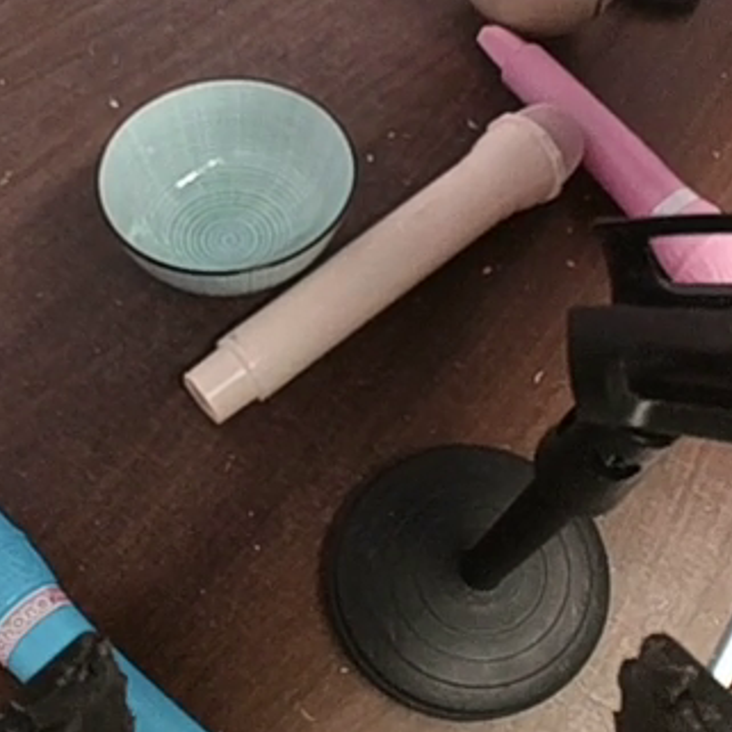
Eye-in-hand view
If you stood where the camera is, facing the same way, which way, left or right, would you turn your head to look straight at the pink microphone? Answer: Right
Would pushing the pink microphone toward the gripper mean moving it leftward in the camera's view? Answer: Yes
